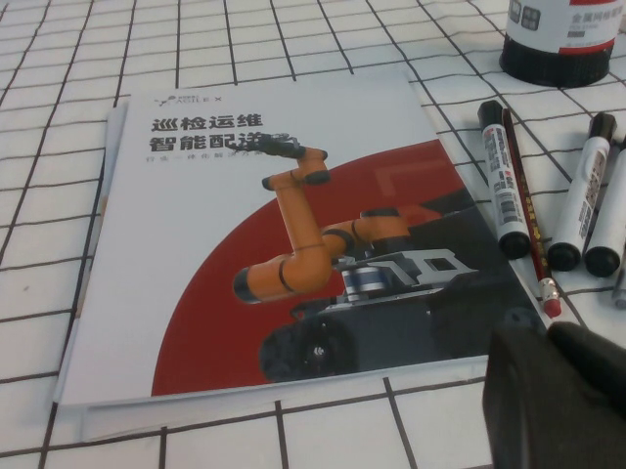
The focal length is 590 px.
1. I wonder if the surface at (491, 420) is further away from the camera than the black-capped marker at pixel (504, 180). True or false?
false
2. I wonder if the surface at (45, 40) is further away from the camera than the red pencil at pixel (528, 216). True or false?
true
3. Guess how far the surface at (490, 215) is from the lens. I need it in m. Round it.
0.34 metres
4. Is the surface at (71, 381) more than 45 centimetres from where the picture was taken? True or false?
false
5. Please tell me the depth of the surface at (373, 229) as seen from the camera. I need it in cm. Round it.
34 centimetres
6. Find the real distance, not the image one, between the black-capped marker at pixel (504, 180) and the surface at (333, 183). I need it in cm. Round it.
10 centimetres
